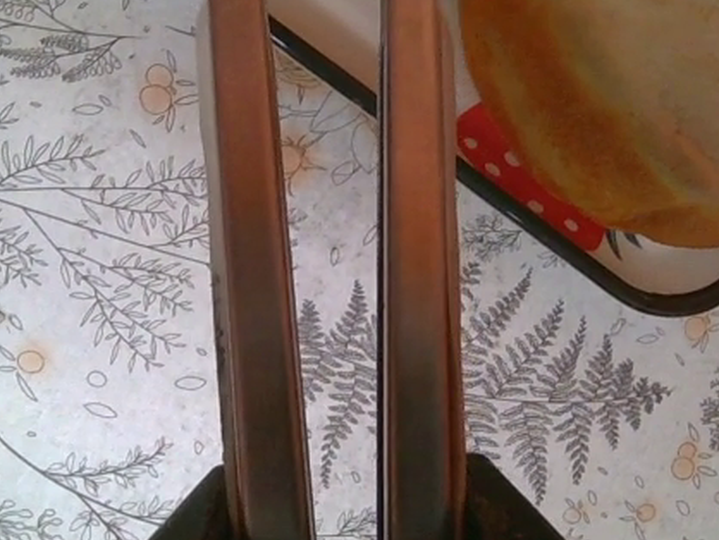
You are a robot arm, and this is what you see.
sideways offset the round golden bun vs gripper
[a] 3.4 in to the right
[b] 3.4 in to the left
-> a
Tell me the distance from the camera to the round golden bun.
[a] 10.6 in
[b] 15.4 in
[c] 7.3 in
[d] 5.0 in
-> c
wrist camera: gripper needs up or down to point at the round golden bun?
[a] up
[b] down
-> a
